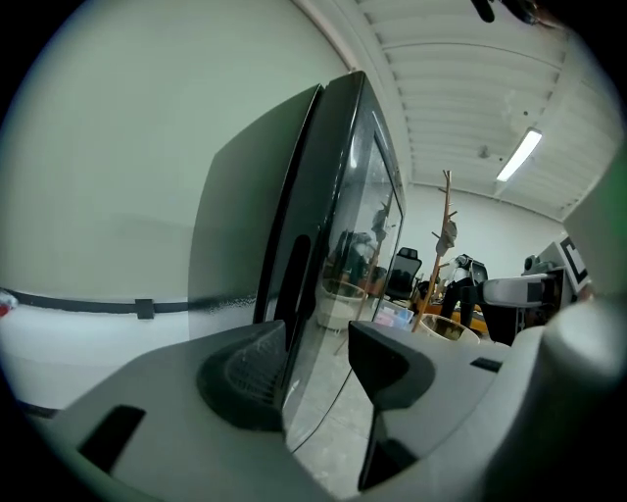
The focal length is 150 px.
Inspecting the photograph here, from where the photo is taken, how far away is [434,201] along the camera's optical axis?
107.04 inches

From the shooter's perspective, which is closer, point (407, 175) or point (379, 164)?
point (379, 164)

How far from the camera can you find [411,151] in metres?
2.187

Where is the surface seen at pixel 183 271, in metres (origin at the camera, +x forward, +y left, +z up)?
(0.509, 0.568, -0.097)

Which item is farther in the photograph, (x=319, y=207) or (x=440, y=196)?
(x=440, y=196)

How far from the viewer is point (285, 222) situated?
10.0 cm

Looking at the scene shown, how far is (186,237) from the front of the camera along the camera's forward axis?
49.3 centimetres

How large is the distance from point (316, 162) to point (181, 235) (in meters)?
0.663

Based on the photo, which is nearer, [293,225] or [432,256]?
[293,225]

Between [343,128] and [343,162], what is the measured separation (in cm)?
2.8

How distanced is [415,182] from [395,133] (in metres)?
1.666

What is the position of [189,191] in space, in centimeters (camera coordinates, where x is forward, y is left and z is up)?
(45.6, 49.5, 22.4)

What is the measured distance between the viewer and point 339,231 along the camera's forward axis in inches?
3.79

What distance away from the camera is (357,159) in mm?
96

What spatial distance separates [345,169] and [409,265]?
8.776ft

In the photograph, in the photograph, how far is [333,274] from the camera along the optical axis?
0.331 ft

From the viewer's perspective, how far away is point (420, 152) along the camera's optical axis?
2.105 m
